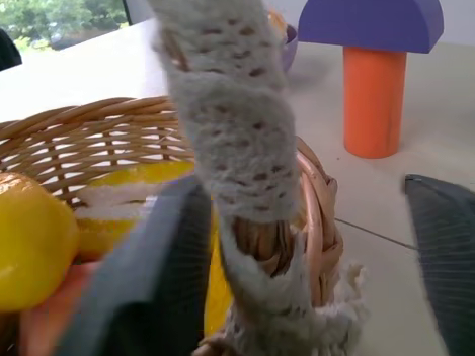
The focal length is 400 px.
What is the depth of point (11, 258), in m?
0.141
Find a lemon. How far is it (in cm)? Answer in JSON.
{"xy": [13, 231], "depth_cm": 14.2}
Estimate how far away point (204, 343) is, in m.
0.083
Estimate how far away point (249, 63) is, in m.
0.062
